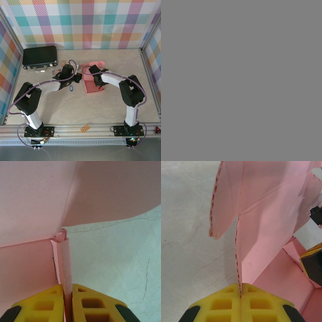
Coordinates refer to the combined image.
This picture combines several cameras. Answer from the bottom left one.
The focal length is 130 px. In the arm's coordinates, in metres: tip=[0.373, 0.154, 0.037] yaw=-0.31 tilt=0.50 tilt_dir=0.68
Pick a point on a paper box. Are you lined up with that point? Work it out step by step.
Paper box: at (10, 204)
Going straight down, the gripper lands at: (60, 281)
Error right in the image ≈ -0.038 m
Error up in the image ≈ 0.064 m
Image right, in the arm's axes = (cos(yaw), sin(yaw)) = (cos(-0.31), sin(-0.31)) = (0.952, -0.305)
Image up, in the arm's axes = (-sin(yaw), cos(yaw)) = (0.305, 0.952)
Move = error right × image right + error up × image up = -0.038 × (0.952, -0.305) + 0.064 × (0.305, 0.952) = (-0.017, 0.073) m
New position = tip + move = (0.373, 0.154) + (-0.017, 0.073) = (0.356, 0.227) m
Length of the move = √((-0.017)² + 0.073²) = 0.075 m
Lined up (within 0.02 m)? 0.075 ≥ 0.02, so no
